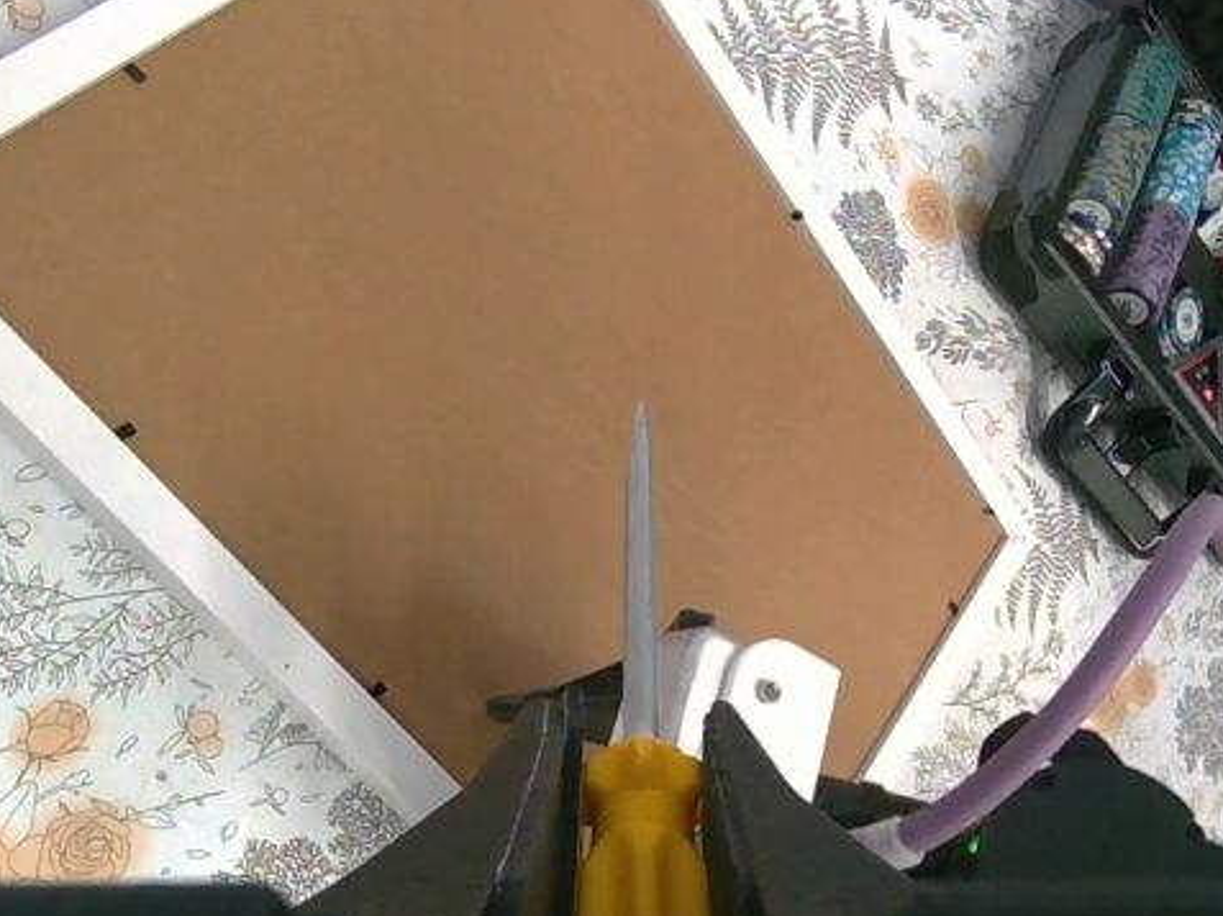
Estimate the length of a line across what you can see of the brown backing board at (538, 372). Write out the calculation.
True span ≈ 40.7 cm
Edges: (201, 25), (882, 726)
Apparent span = sqrt((882 - 201)^2 + (726 - 25)^2) = 977 px
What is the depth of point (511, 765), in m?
0.11
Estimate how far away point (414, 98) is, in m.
0.43
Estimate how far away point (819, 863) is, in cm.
8.7
